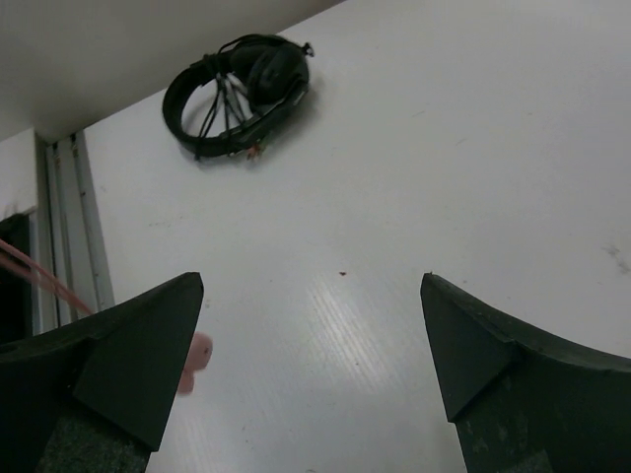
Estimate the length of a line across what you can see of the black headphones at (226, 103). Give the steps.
Physical size ≈ 17.0 cm
Edges: (184, 146), (288, 42)
Size in pixels = √((288 − 184)² + (146 − 42)²) = 147 px
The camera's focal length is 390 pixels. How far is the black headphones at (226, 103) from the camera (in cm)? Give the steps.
Distance from the camera = focal length × physical size ÷ size in pixels = 390 × 17.0 ÷ 147 = 45.1 cm
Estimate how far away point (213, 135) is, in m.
0.491
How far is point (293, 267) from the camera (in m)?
0.352
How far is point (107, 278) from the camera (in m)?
0.392
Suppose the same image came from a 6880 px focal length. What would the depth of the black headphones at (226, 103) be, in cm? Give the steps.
Distance from the camera = focal length × physical size ÷ size in pixels = 6880 × 17.0 ÷ 147 = 795.6 cm
